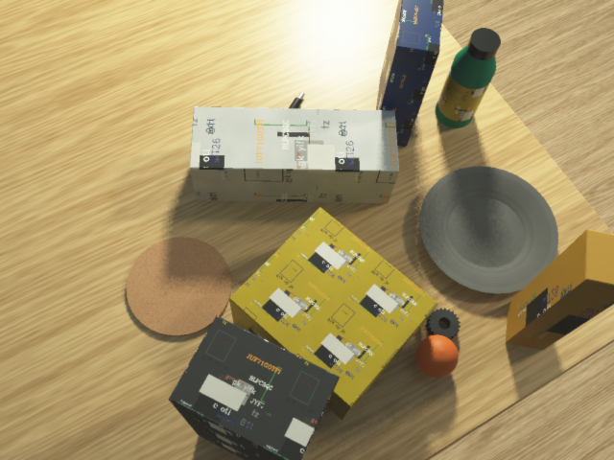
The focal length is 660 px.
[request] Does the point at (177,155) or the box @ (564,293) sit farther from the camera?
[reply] The point at (177,155).
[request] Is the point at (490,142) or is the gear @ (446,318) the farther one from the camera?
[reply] The point at (490,142).
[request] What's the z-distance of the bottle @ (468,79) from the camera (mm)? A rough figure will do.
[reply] 678 mm.
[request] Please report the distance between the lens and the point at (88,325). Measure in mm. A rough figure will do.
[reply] 645 mm.
